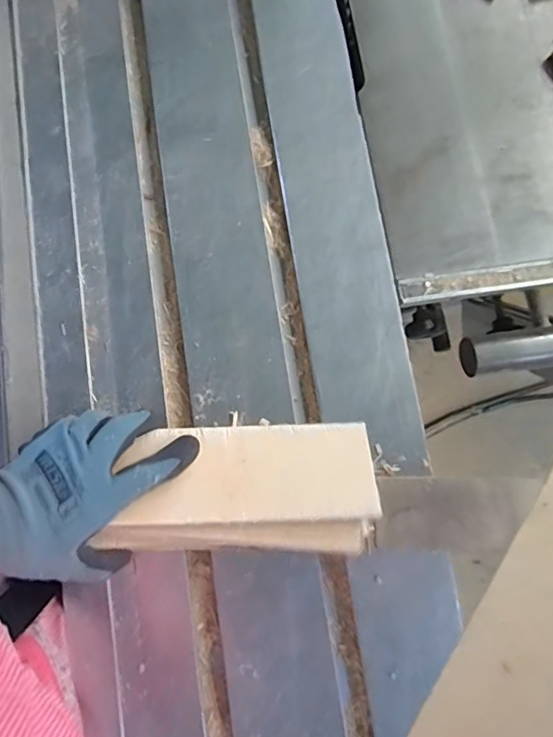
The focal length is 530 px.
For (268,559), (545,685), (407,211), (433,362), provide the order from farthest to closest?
1. (433,362)
2. (407,211)
3. (268,559)
4. (545,685)

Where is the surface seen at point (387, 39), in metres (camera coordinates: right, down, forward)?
(0.108, -0.326, 0.514)

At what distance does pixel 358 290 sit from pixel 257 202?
0.402 ft

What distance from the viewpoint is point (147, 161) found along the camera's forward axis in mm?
492

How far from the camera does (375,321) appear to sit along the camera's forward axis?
478 mm

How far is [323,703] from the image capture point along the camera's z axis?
434 mm

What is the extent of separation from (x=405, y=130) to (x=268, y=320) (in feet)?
0.745

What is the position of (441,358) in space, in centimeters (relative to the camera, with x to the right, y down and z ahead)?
(39.0, -2.9, 130.2)

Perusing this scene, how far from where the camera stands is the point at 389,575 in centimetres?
44.8

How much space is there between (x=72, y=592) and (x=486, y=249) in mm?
463

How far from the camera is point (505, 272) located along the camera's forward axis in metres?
0.490

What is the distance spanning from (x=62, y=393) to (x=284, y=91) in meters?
0.350

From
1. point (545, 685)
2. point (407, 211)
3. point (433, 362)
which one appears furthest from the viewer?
point (433, 362)

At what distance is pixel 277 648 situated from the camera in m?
0.439

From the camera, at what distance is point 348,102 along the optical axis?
0.502 metres

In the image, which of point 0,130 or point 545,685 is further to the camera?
point 0,130

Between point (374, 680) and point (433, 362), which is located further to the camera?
point (433, 362)

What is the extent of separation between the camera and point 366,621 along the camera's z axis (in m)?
0.451

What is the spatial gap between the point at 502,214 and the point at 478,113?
0.104m

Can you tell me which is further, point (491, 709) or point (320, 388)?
point (320, 388)

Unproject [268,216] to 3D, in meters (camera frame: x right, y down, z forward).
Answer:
(-0.010, -0.144, 0.490)

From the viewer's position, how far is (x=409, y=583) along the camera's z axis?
0.443m

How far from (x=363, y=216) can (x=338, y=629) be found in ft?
1.170
